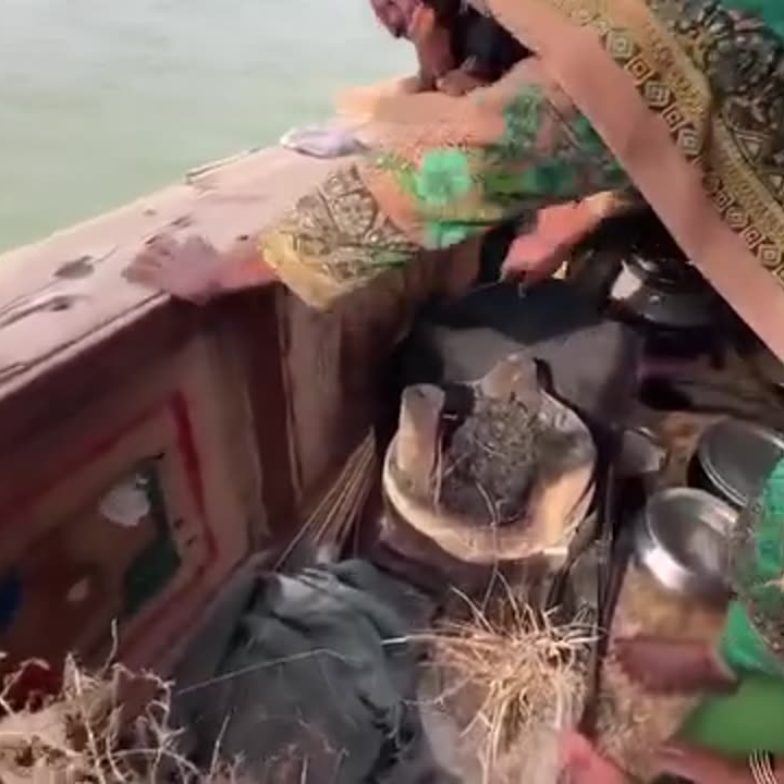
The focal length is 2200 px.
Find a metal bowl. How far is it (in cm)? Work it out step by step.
Position in the image: (687, 541)
Edge pixels: (670, 489), (703, 596)
Size in the image = √((703 − 670)² + (596 − 489)²) = 112 px
Physical size ≈ 15.6 cm
Distance from the camera = focal length × physical size / size in the image = 2200 × 15.6 / 112 = 306.4 cm
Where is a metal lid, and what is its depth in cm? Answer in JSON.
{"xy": [739, 457], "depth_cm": 323.5}
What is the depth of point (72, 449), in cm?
251.8
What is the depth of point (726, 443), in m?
3.254
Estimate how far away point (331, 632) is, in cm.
288.0
